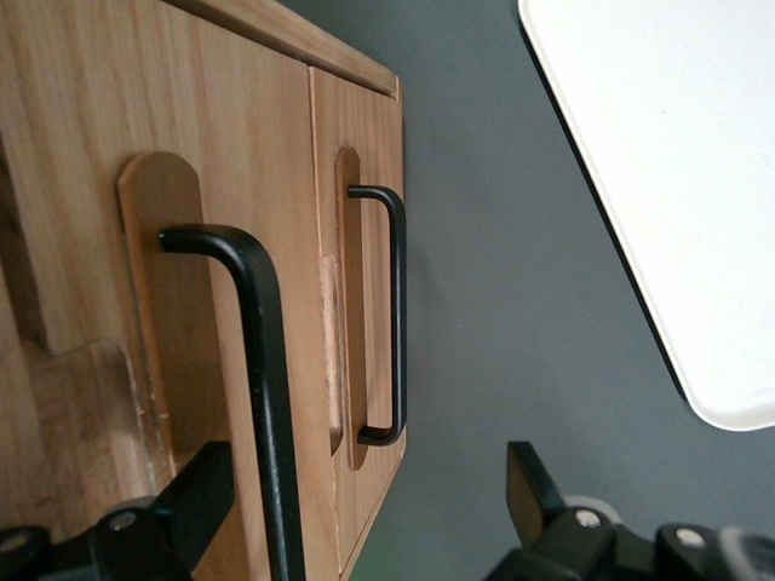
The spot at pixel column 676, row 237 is 0.0 centimeters above the table.
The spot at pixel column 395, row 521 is 0.0 centimeters above the table.
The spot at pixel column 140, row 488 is 30.0 centimeters above the table.
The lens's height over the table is 39.1 centimeters.
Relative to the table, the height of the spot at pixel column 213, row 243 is 28.3 centimeters.
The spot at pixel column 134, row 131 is 28.3 centimeters above the table.
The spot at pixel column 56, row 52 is 30.2 centimeters above the table.
